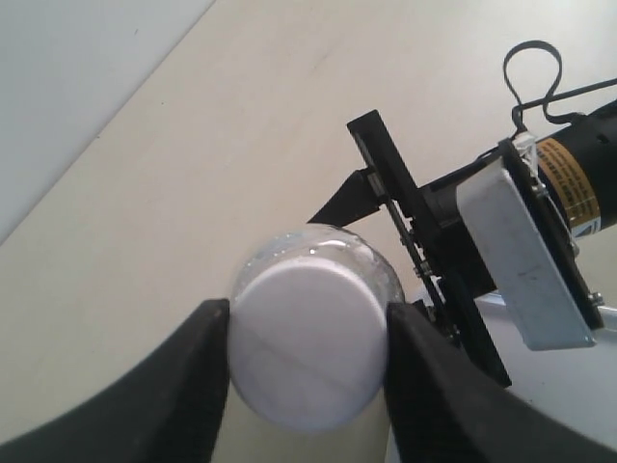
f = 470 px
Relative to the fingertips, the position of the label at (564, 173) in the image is higher.
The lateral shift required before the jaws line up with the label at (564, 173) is 0.121 metres to the right.
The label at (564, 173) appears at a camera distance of 0.227 metres.
